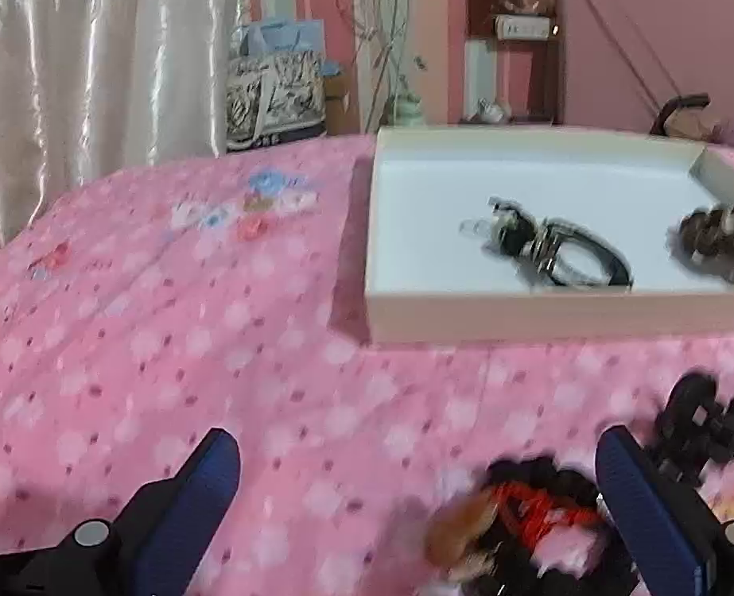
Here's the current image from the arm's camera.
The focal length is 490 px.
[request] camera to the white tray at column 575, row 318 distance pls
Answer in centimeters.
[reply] About 22.8 cm
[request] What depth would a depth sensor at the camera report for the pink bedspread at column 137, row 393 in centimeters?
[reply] About 22.3 cm
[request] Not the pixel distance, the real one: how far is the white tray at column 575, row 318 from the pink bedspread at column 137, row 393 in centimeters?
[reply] About 22.0 cm
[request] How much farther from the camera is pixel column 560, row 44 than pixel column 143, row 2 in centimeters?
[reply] About 53.9 cm
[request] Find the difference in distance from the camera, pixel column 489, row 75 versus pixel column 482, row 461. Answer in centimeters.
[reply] About 102.4 cm
